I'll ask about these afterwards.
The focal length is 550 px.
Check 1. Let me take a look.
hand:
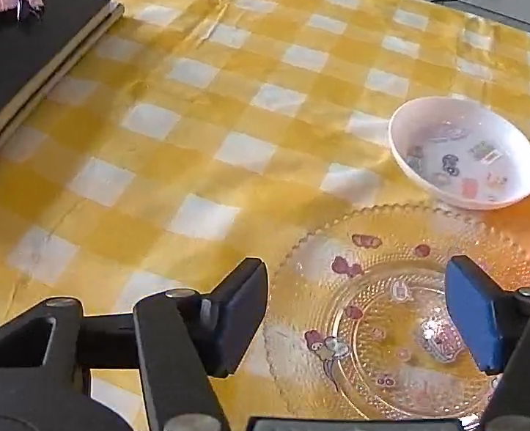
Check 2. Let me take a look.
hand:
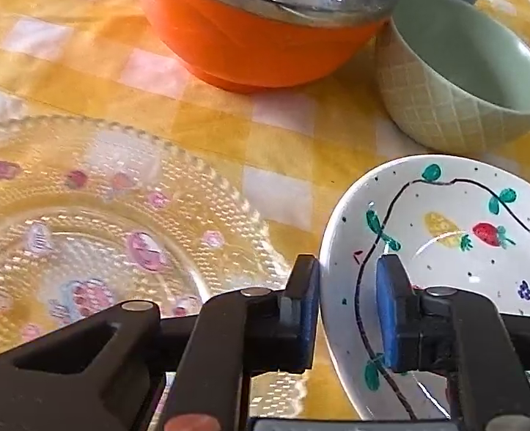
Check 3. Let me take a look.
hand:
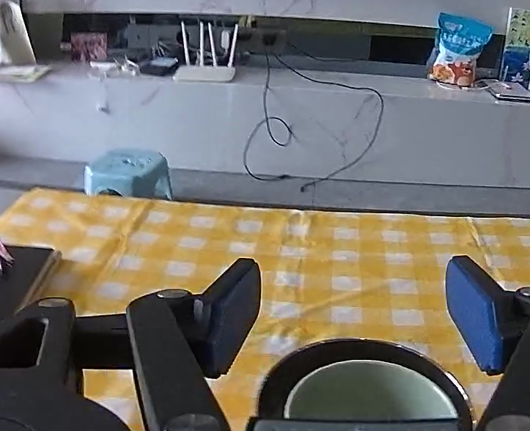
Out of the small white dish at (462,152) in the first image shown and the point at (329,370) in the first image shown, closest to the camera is the point at (329,370) in the first image shown.
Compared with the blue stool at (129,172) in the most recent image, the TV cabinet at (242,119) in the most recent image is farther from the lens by 26.5 cm.
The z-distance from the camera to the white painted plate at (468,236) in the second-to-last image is 19.4 cm.
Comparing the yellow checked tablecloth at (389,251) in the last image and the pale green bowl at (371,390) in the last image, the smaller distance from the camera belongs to the pale green bowl.
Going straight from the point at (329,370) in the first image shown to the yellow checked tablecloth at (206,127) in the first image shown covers 16.3 cm.
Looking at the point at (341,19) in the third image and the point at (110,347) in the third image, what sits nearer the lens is the point at (110,347) in the third image.
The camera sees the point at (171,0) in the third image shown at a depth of 181.9 cm.
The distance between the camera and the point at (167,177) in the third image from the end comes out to 28.9 cm.
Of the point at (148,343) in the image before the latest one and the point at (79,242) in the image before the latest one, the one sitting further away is the point at (79,242) in the image before the latest one.
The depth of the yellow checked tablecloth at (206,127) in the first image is 32.0 cm.
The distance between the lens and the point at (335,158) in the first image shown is 31.2 cm.
